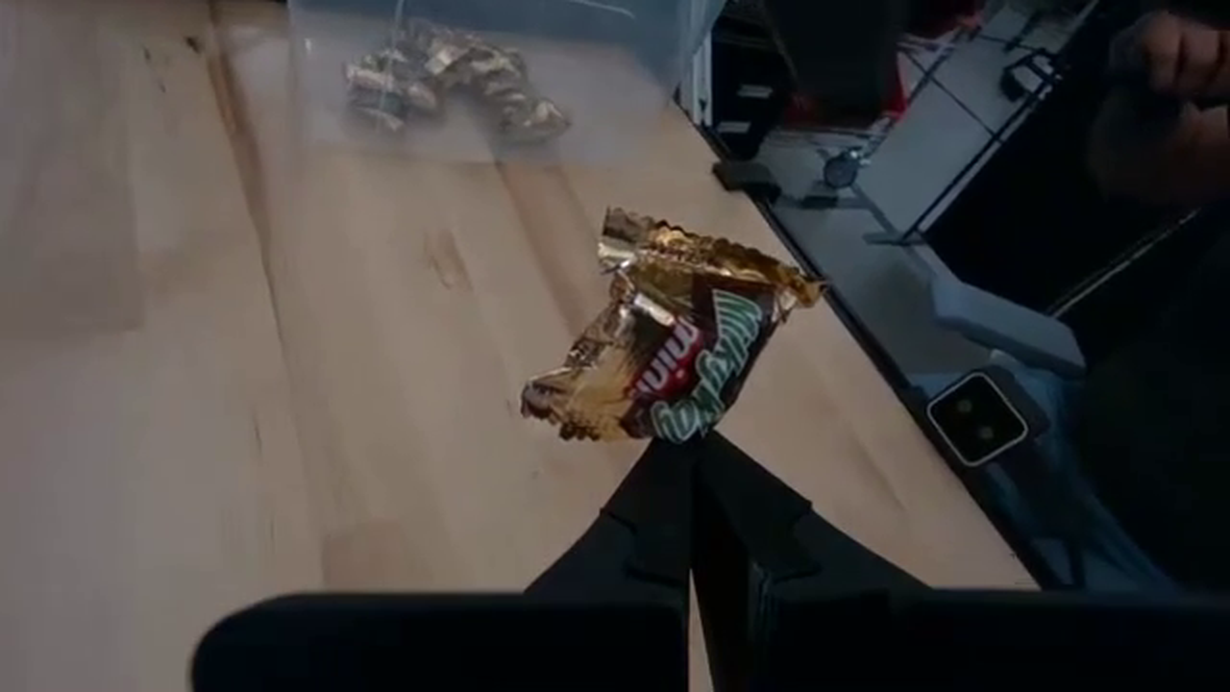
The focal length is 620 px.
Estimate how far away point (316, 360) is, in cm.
26.2
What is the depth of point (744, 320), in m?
0.099
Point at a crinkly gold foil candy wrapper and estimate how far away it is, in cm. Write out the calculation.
Position in the image: (646, 383)
Edges: (627, 437), (721, 239)
Apparent size = sqrt((721 - 627)^2 + (437 - 239)^2) = 219 px
Physical size ≈ 3.6 cm
Distance from the camera = focal length * physical size / apparent size = 620 * 3.6 / 219 = 10.2 cm
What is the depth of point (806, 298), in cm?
10.3
